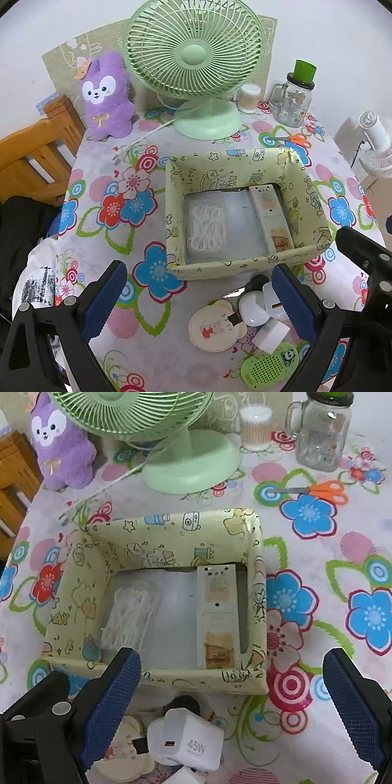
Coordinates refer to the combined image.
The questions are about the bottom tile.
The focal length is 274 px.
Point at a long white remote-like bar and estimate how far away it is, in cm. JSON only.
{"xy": [217, 612], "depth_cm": 28.3}
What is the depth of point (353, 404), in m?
0.434
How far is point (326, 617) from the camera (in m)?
0.300
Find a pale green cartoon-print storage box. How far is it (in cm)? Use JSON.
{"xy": [153, 677], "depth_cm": 18.7}
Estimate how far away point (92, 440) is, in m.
0.472
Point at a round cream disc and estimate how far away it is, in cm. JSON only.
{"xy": [125, 757], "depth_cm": 23.0}
